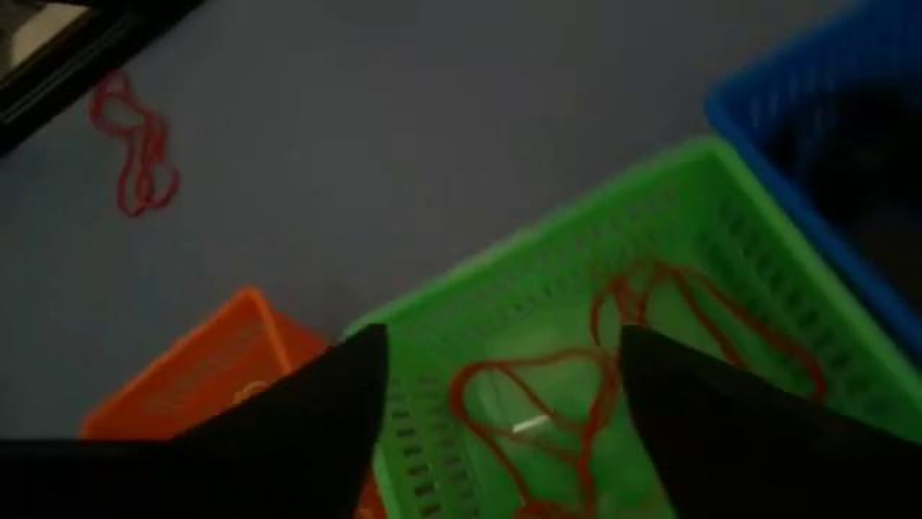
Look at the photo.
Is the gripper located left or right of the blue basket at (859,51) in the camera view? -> Left
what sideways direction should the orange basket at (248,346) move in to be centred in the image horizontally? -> Right
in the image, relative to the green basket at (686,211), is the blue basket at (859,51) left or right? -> Right
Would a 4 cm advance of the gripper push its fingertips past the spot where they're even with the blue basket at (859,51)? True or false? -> False
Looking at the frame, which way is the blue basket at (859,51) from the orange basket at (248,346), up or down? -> Up
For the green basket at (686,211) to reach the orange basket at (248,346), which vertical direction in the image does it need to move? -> Down
